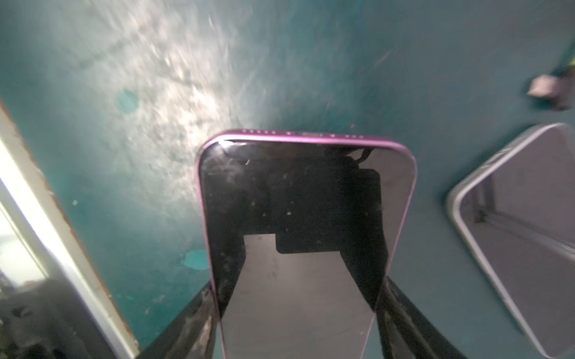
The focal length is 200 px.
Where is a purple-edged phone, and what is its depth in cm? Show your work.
Position in the image: (304, 198)
Opposite edges: (206, 244), (396, 244)
Size in pixels = 396 - 206 = 190 px
Real size ≈ 7.6 cm
Distance from the camera = focal length × real size / size in pixels = 200 × 7.6 / 190 = 8.0 cm
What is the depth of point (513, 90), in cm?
11.8
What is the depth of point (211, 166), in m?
0.067
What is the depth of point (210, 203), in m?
0.071
